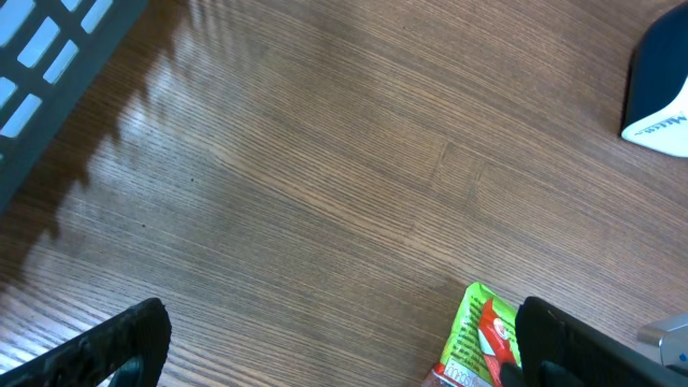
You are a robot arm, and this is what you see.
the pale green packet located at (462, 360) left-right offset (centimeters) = 8.4 to the right
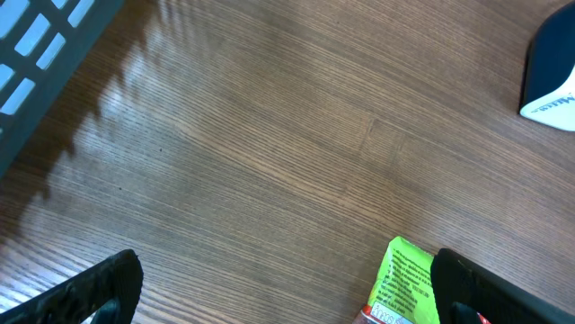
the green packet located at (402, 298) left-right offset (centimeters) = 9.9 to the right
